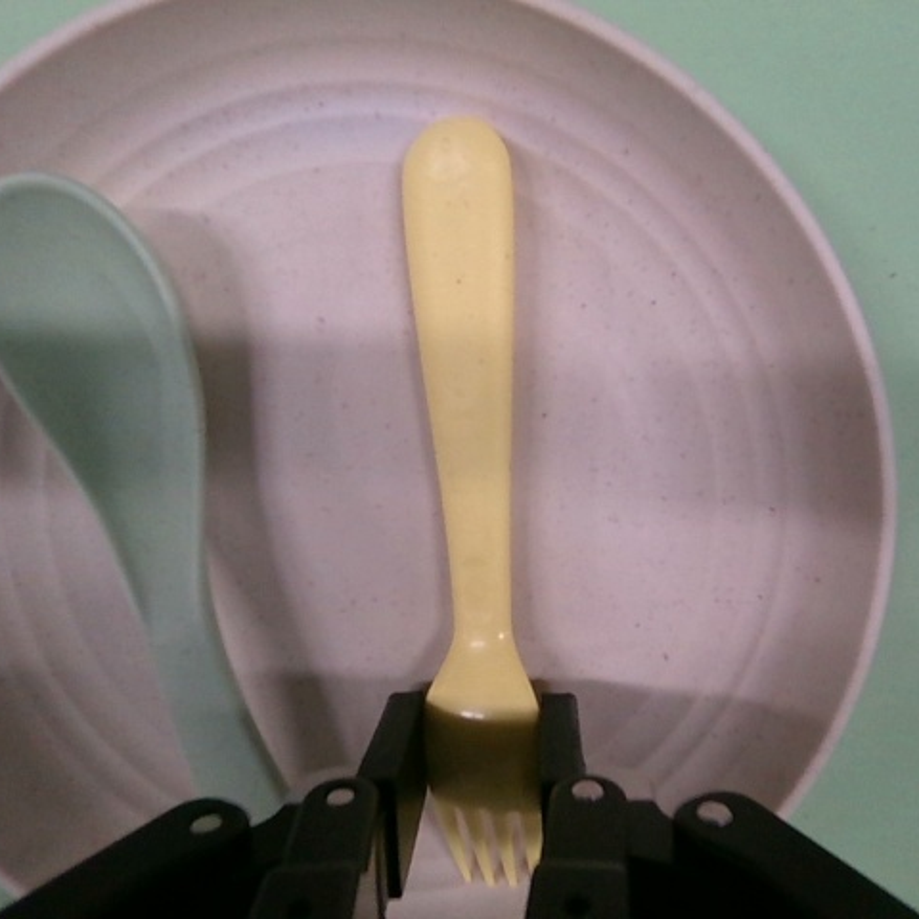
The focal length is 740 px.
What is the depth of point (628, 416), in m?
0.157
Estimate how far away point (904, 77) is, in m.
0.151
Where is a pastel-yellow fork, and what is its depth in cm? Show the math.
Pixel: (464, 443)
Edges: (454, 117), (489, 882)
Span in the image = sqrt((489 - 454)^2 + (882 - 117)^2) = 766 px
Real span: about 15.2 cm
Distance from the camera = focal length * real span / span in the image = 740 * 15.2 / 766 = 14.7 cm
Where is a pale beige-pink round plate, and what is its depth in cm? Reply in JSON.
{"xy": [718, 383], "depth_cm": 15.6}
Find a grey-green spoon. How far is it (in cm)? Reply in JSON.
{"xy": [94, 443], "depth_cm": 14.6}
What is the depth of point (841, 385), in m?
0.150
